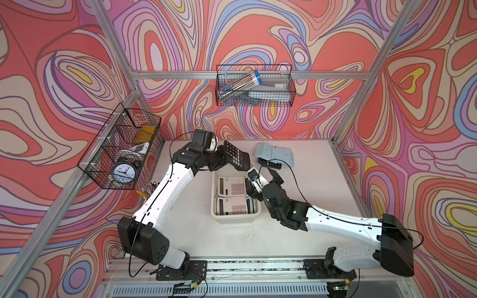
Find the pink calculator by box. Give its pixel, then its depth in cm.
(226, 205), 88.6 cm
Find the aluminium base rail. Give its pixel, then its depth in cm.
(225, 278), 73.5 cm
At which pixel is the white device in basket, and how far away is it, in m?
(142, 148), 0.741 m
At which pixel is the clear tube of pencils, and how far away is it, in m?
(247, 82), 0.799 m
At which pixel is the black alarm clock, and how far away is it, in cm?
(125, 171), 68.7 cm
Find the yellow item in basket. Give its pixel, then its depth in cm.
(144, 135), 79.6 cm
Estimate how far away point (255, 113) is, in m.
1.111
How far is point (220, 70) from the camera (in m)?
0.916
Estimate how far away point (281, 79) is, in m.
0.897
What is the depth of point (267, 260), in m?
0.785
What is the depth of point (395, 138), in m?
0.781
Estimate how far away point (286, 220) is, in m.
0.561
